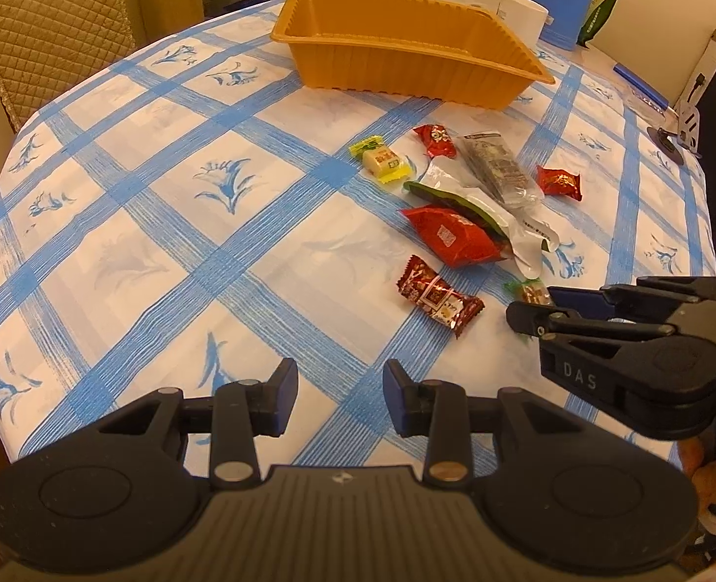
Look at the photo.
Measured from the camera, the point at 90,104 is 0.295 m away.
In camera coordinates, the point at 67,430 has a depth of 0.153 m.
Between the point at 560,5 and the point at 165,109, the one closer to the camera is the point at 165,109.
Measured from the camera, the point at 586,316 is 0.189 m away.
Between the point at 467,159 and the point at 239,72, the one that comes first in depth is the point at 467,159.
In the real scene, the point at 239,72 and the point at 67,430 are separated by 0.372 m, point to point.
